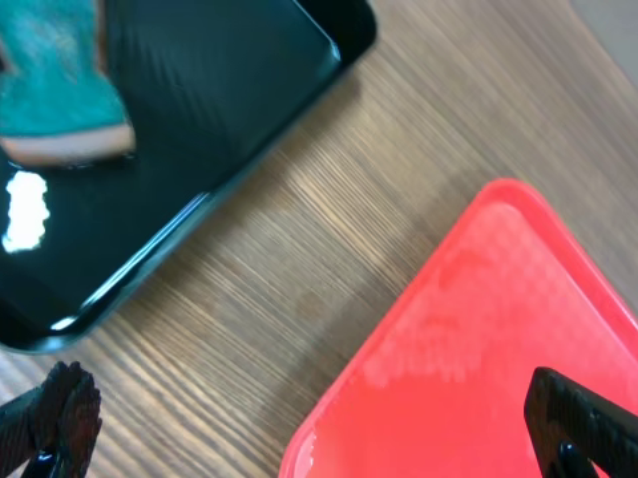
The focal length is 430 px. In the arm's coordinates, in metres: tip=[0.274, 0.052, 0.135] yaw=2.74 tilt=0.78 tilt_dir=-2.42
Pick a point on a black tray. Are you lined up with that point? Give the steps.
Black tray: at (226, 64)
Spot straight below the gripper: (196, 360)
Gap right in the image ≈ 0.004 m
Gap up in the image ≈ 0.177 m
Image right, in the arm's axes = (cos(yaw), sin(yaw)) = (cos(2.74), sin(2.74)) = (-0.920, 0.391)
Image up, in the arm's axes = (-sin(yaw), cos(yaw)) = (-0.391, -0.920)
Move = gap right × image right + gap up × image up = 0.004 × (-0.920, 0.391) + 0.177 × (-0.391, -0.920) = (-0.073, -0.161) m
Target = tip + move = (0.274, 0.052) + (-0.073, -0.161) = (0.201, -0.109) m
Length of the move = √((-0.073)² + (-0.161)²) = 0.177 m
Lined up (within 0.02 m)? 0.177 ≥ 0.02, so no
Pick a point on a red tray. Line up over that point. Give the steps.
Red tray: at (511, 307)
Spot straight below the gripper: (196, 360)
Gap right in the image ≈ 0.227 m
Gap up in the image ≈ 0.038 m
Image right, in the arm's axes = (cos(yaw), sin(yaw)) = (cos(2.74), sin(2.74)) = (-0.920, 0.391)
Image up, in the arm's axes = (-sin(yaw), cos(yaw)) = (-0.391, -0.920)
Move = gap right × image right + gap up × image up = 0.227 × (-0.920, 0.391) + 0.038 × (-0.391, -0.920) = (-0.224, 0.054) m
Target = tip + move = (0.274, 0.052) + (-0.224, 0.054) = (0.050, 0.106) m
Length of the move = √((-0.224)² + 0.054²) = 0.230 m
Lined up before moving (within 0.02 m)? 0.230 ≥ 0.02, so no
